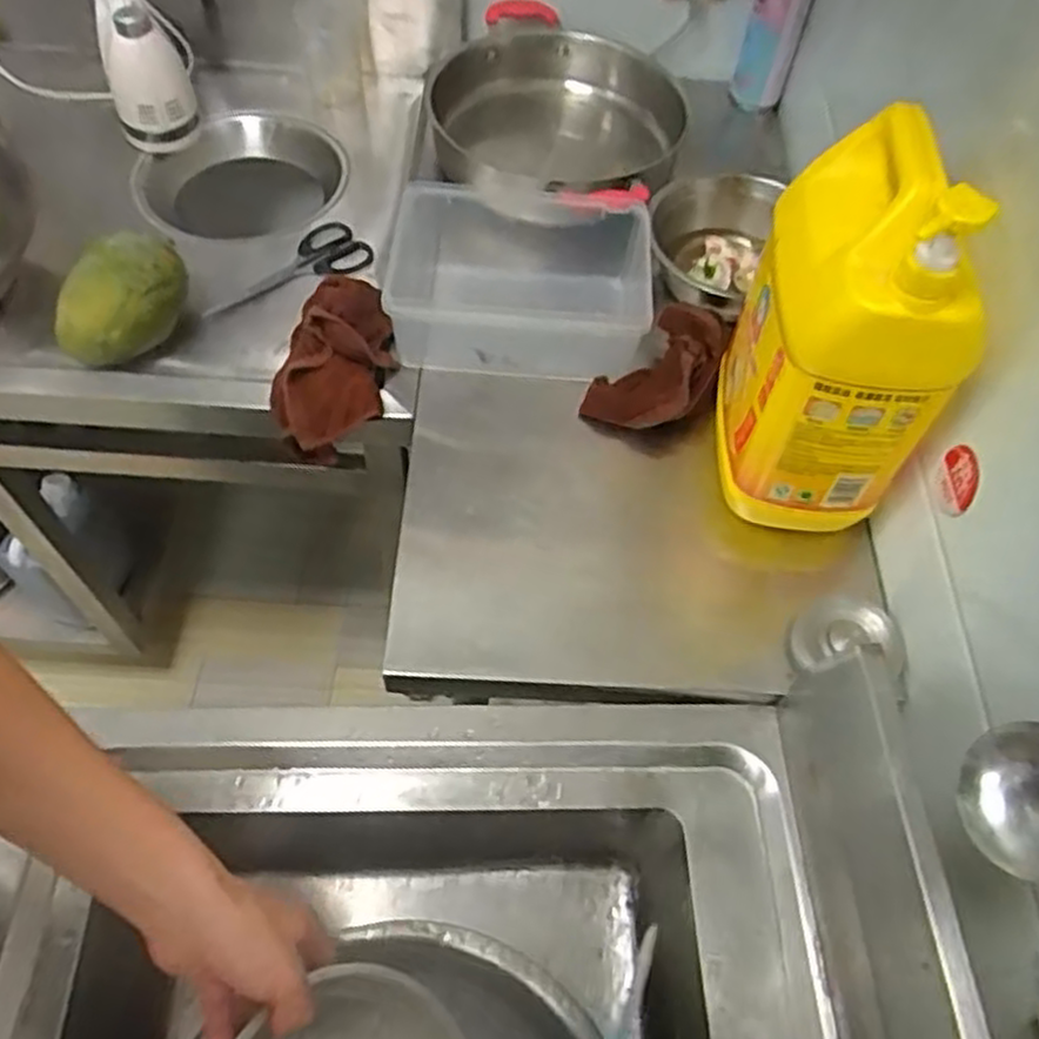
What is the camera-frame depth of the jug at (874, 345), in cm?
61.4
